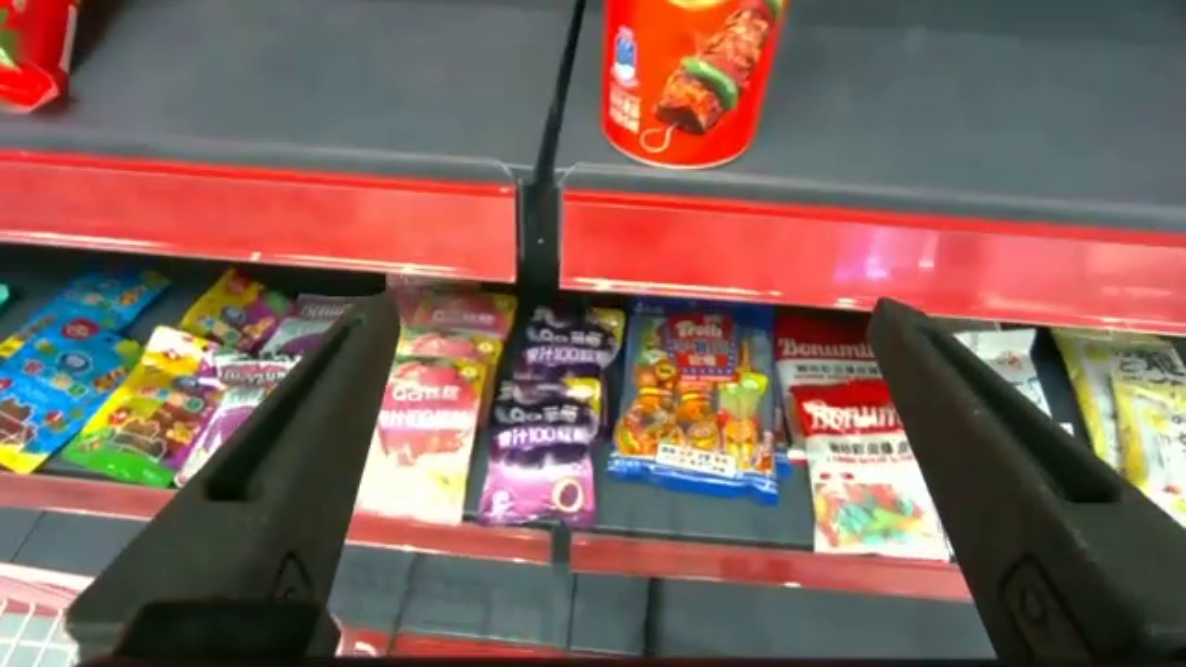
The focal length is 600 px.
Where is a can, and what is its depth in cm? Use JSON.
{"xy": [690, 49], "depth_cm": 20.0}
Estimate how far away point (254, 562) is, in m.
0.071
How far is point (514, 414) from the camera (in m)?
0.615
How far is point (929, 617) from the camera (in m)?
0.898
